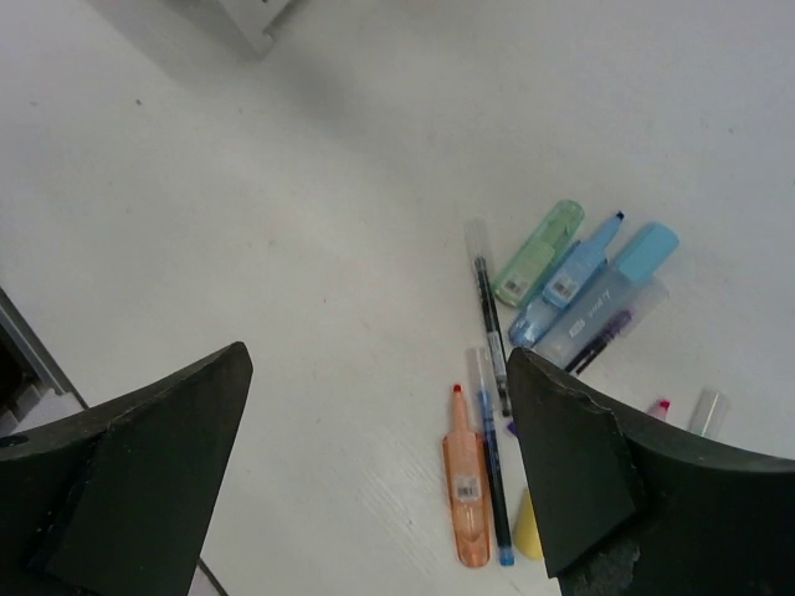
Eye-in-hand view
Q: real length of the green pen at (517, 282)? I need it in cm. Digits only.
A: 8.6
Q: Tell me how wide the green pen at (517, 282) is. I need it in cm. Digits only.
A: 2.5
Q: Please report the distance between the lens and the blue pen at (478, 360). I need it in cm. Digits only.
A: 34.2
